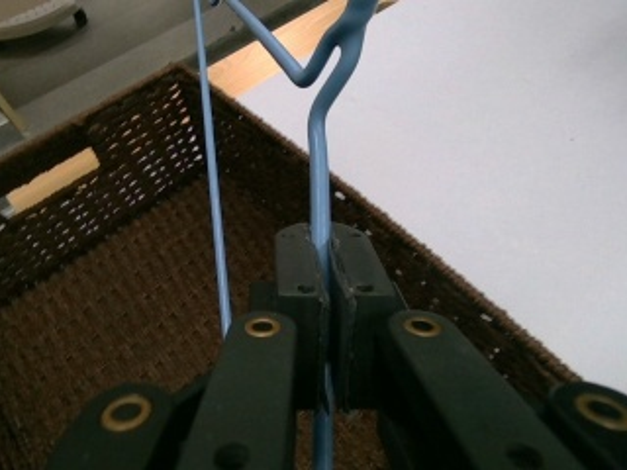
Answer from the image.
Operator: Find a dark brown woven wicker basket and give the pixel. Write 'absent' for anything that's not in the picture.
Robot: x=53, y=324
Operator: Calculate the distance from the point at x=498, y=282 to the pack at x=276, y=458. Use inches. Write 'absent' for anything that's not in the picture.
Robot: absent
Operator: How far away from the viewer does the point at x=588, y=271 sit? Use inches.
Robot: 14.3 in
